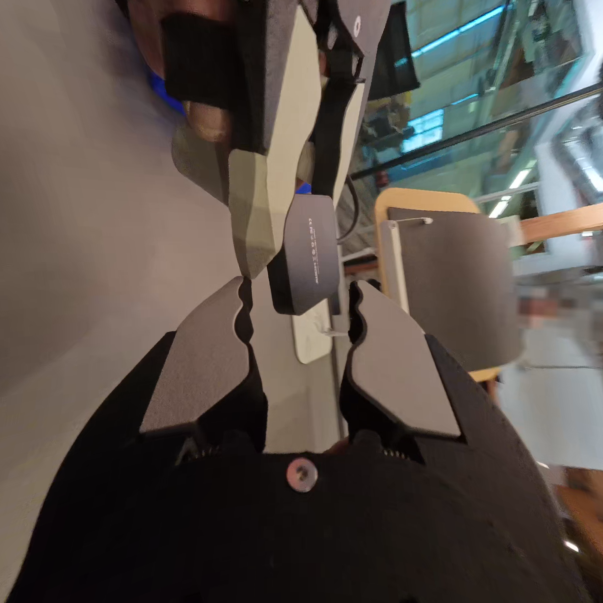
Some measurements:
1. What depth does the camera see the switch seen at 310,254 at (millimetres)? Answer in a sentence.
That's 137 millimetres.
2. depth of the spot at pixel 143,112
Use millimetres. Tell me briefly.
233 millimetres.
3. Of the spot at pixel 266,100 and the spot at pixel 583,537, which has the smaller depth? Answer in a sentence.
That would be the spot at pixel 266,100.
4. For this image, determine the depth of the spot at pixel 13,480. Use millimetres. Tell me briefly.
About 133 millimetres from the camera.
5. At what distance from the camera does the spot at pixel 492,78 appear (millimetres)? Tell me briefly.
About 4305 millimetres from the camera.
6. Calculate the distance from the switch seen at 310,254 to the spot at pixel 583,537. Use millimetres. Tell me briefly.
Approximately 7704 millimetres.
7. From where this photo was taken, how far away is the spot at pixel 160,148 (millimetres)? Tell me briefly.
Looks like 244 millimetres.
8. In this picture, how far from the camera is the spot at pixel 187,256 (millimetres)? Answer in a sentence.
I'd estimate 255 millimetres.
